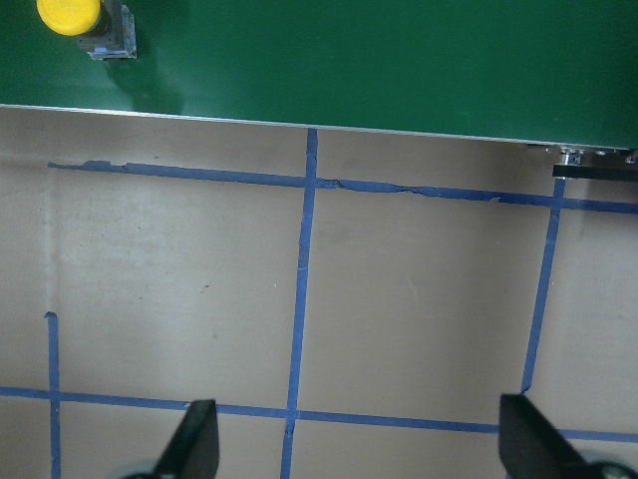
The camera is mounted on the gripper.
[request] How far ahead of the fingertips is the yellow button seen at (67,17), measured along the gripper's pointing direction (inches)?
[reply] 6.1 inches
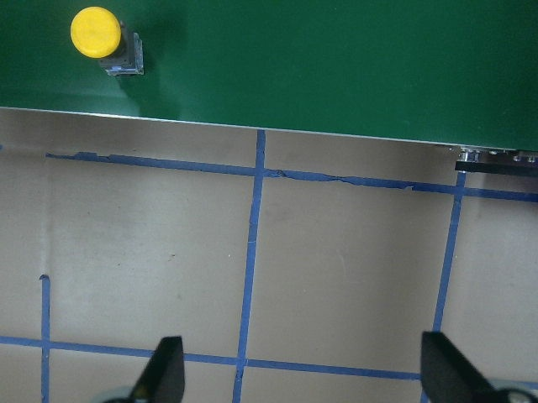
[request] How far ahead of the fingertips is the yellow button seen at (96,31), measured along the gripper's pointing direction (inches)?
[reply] 6.8 inches
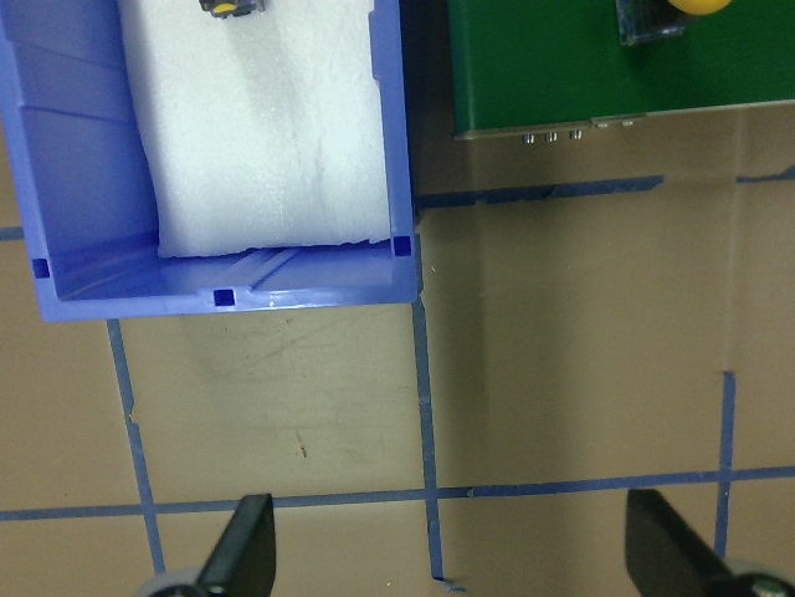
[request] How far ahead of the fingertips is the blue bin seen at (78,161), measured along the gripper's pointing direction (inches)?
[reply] 7.1 inches
